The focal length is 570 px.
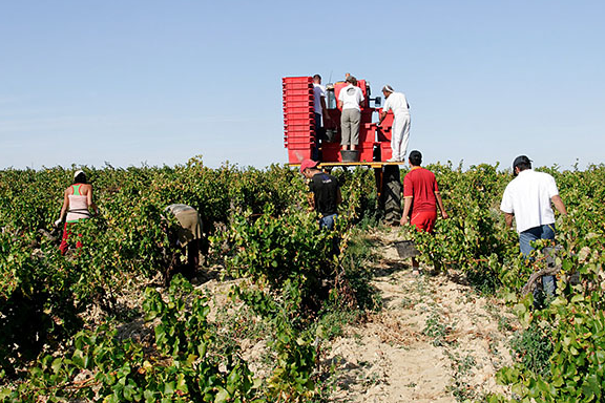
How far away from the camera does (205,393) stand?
2.59m

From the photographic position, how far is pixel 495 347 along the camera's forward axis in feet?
16.9

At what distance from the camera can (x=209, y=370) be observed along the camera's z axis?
2.76 metres

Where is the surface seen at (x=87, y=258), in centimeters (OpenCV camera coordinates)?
(-241, 64, 634)

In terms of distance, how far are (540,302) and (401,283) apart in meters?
2.12

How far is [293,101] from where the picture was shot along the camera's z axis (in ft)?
33.8

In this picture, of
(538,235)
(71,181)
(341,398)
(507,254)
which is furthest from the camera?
(71,181)

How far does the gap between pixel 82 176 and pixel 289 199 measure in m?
4.07

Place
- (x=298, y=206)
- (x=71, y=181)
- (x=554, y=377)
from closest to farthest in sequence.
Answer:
1. (x=554, y=377)
2. (x=298, y=206)
3. (x=71, y=181)

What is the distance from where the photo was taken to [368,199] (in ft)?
46.1

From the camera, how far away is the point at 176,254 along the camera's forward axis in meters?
7.46

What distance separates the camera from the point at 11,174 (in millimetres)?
21913

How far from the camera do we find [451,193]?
32.6 feet

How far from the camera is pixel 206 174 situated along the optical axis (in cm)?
1024

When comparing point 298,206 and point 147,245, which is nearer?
point 147,245

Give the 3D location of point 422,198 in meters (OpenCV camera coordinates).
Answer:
(1.51, -0.03, 7.13)

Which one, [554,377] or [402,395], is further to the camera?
[402,395]

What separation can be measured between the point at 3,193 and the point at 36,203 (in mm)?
3939

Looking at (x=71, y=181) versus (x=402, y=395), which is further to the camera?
(x=71, y=181)

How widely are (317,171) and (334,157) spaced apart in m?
4.17

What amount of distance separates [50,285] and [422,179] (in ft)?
14.3

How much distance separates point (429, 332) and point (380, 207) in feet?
22.1

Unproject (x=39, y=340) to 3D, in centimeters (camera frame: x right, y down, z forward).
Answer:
(-235, 124, 503)
